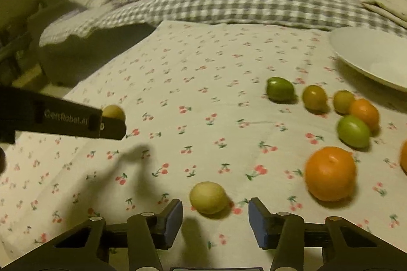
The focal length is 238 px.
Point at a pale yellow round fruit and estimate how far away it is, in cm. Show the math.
Location: (209, 197)
Opposite edges: (192, 206), (224, 189)
Size in pixels = sqrt((224 - 192)**2 + (206 - 189)**2) = 36 px
Actual size ~ 2.7 cm
Distance = focal length * actual size / size in pixels = 238 * 2.7 / 36 = 17.9 cm
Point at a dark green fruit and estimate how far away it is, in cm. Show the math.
Location: (280, 89)
Opposite edges: (266, 89), (294, 89)
Size in pixels = 294 - 266 = 28 px
Actual size ~ 3.2 cm
Distance = focal length * actual size / size in pixels = 238 * 3.2 / 28 = 27.2 cm
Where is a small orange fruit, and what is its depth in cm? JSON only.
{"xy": [365, 114], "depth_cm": 20.1}
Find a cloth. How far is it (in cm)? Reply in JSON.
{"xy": [201, 79], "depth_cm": 33.2}
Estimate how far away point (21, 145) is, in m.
0.296
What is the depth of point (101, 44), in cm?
74.1
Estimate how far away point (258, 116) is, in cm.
24.9
